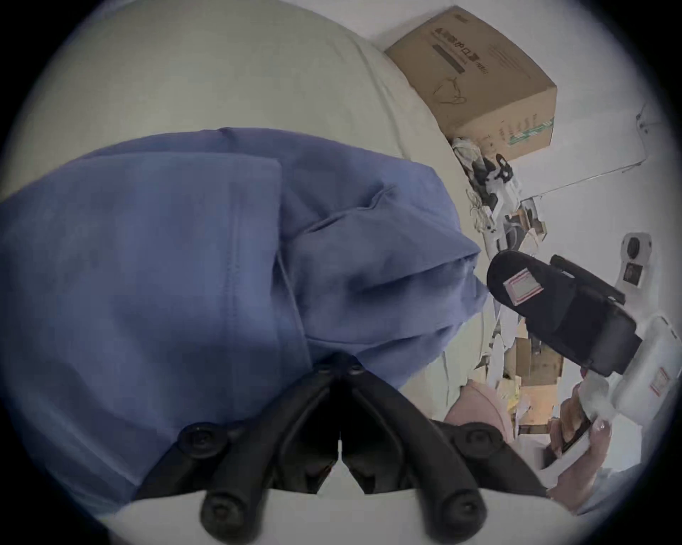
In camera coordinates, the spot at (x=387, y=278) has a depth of 11.4 cm.
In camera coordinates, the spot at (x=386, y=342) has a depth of 11.1 cm.
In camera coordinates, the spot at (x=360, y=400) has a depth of 7.0 cm.
